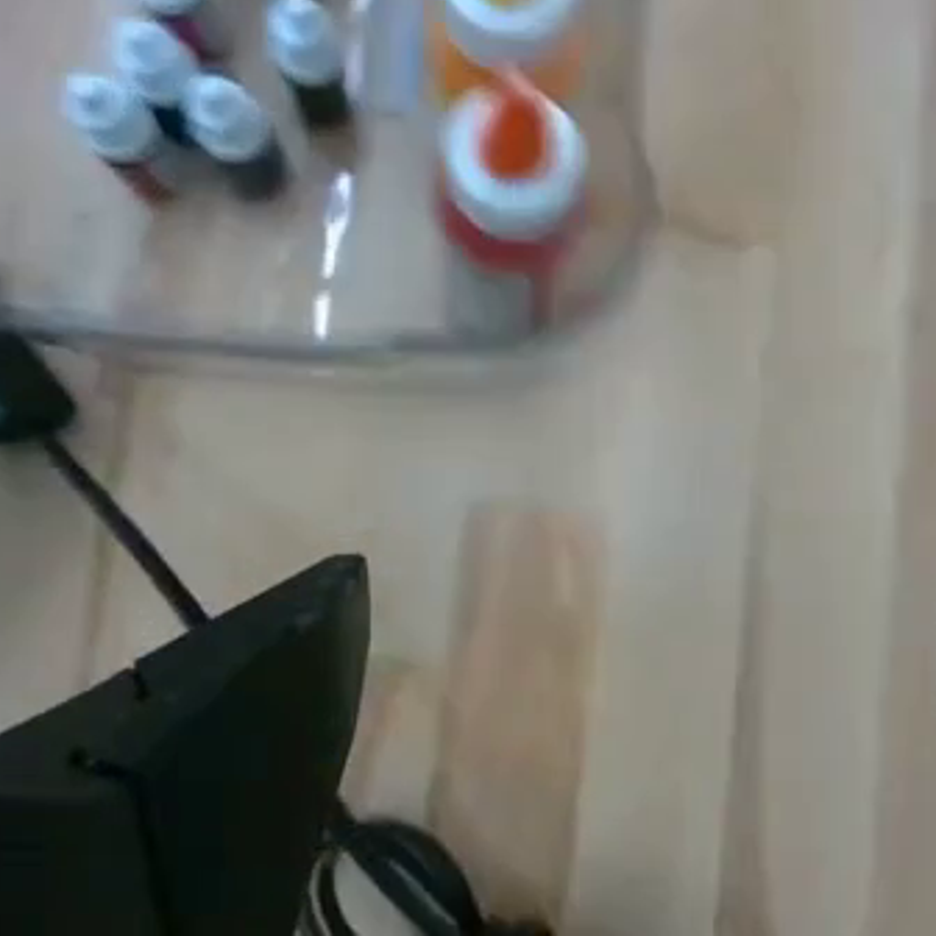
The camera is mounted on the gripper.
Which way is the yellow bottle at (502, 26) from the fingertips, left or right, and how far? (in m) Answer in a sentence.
For the fingers to line up with the yellow bottle at (502, 26), the hand should shift 0.027 meters left.
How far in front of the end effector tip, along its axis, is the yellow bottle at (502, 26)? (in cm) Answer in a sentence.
Looking down the gripper's axis, the fingertips are behind the yellow bottle at (502, 26) by 10.0 centimeters.
